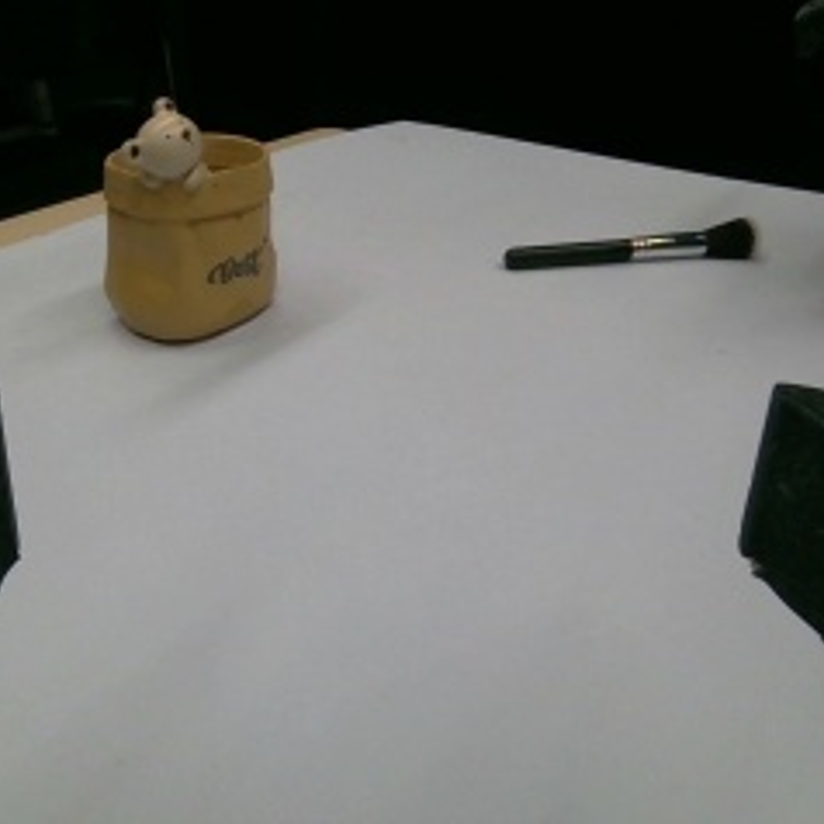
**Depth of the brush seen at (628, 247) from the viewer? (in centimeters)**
42.6cm

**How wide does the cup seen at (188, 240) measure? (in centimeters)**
7.2cm

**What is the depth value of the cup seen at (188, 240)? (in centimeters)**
32.7cm

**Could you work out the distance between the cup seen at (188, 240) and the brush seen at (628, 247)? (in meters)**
0.254m

